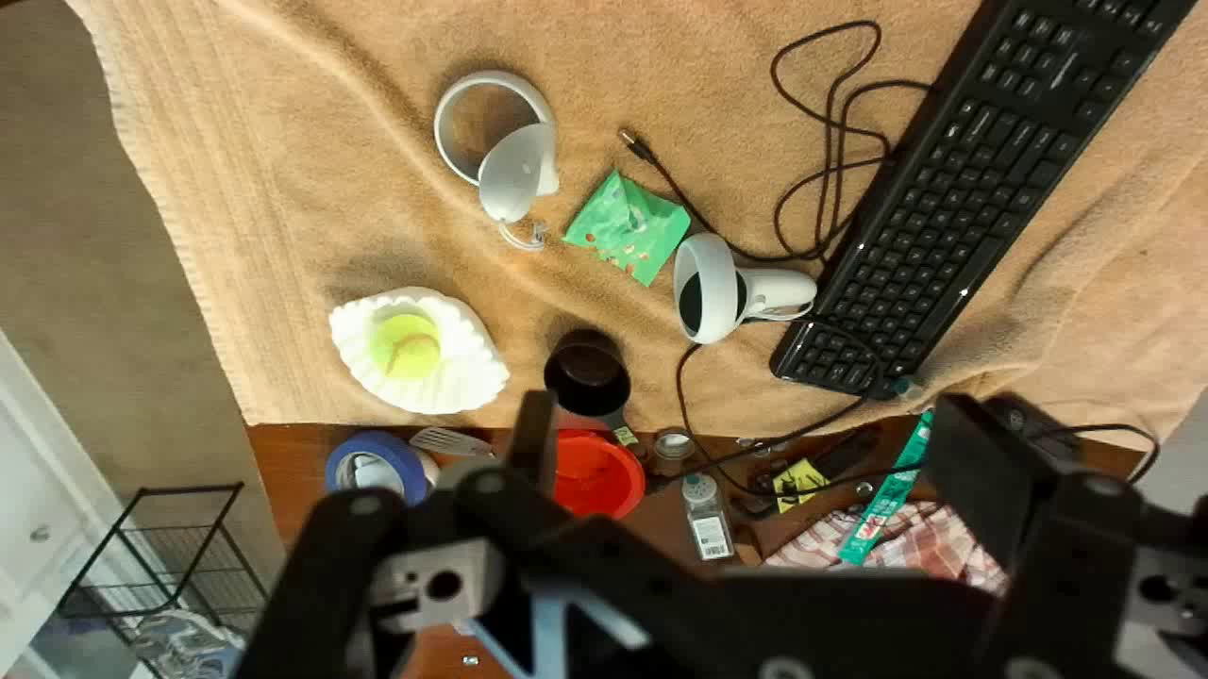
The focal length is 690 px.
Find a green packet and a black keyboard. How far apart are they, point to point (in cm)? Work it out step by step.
Green packet: pixel (630, 224), depth ≈ 58.0 cm
Black keyboard: pixel (1050, 59), depth ≈ 50.4 cm
Offset in the image plane ≈ 32.1 cm
Depth offset = 58.0 - 50.4 = 7.6 cm
Distance = sqrt(offset in the image plane^2 + depth offset^2) = sqrt(32.1^2 + 7.6^2) = 33.0 cm
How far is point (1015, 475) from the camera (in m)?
0.126
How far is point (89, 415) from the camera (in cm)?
180.3
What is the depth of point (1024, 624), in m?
0.076
